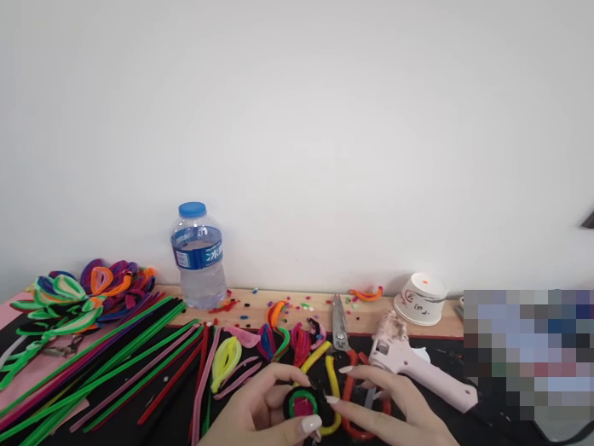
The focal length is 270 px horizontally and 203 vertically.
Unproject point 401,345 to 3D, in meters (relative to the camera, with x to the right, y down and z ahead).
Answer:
(0.130, 0.200, 0.375)

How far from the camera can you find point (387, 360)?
35.6 cm

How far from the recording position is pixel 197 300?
0.431m

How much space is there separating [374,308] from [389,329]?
0.227ft

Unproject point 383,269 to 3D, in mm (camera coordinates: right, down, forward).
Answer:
(139, 97, 458)

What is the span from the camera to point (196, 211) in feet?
1.070

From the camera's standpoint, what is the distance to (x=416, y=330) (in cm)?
42.6

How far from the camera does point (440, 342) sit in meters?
0.412

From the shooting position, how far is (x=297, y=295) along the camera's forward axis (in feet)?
1.563

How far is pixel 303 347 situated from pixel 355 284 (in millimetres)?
155

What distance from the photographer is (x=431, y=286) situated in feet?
1.371

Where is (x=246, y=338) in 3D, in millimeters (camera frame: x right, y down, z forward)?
(-68, 199, 391)

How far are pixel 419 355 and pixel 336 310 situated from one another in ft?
0.408

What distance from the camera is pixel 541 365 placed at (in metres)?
0.380

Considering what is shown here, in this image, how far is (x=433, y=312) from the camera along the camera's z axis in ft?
1.405
